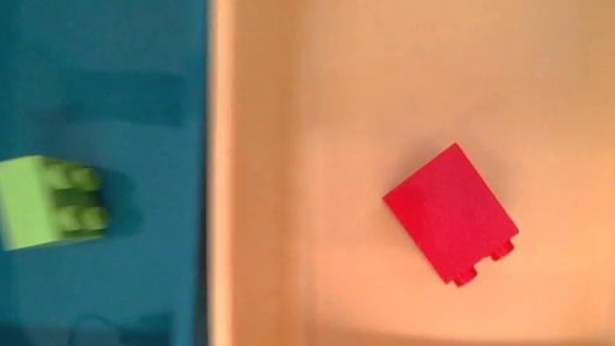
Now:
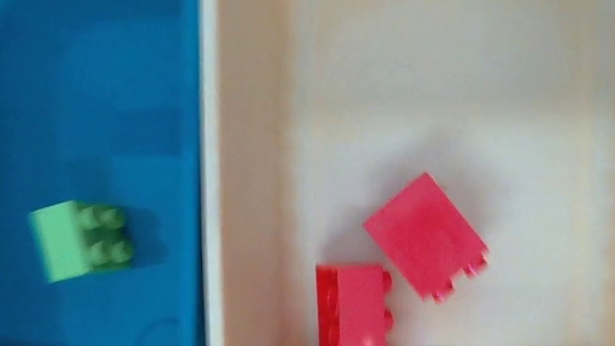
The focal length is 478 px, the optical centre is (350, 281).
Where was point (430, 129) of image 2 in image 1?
[452, 98]
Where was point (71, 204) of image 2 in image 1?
[36, 158]
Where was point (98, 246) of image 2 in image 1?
[68, 210]
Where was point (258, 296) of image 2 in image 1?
[262, 273]
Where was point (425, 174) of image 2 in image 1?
[455, 146]
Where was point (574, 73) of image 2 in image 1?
[608, 46]
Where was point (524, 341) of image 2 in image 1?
[540, 330]
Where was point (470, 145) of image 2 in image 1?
[495, 118]
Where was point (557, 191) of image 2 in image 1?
[583, 172]
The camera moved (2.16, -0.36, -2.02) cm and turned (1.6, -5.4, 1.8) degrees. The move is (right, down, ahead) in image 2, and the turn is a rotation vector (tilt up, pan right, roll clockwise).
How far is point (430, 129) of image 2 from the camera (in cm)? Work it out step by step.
In image 1: (452, 98)
Lens distortion: small
With the camera's turn undone = (452, 98) rotated by (-1.6, 5.4, -1.8) degrees = (493, 105)
Parallax in x = 493 - 430 = 63 px
Pixels from centre = 493 - 350 = 143 px
Depth = (focal length * move right - pixels from centre * move ahead) / parallax = (478 * 2.16 - 143 * (-2.02)) / 63 = (1032.48 - (-288.86)) / 63 = 1321.34 / 63 = 21.0 cm
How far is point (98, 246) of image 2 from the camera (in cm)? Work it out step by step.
In image 1: (68, 210)
Lens distortion: small
With the camera's turn undone = (68, 210) rotated by (-1.6, 5.4, -1.8) degrees = (125, 234)
Parallax in x = 125 - 98 = 27 px
Pixels from centre = 125 - 350 = -225 px
Depth = (focal length * move right - pixels from centre * move ahead) / parallax = (478 * 2.16 - (-225) * (-2.02)) / 27 = (1032.48 - 454.5) / 27 = 577.98 / 27 = 21.4 cm
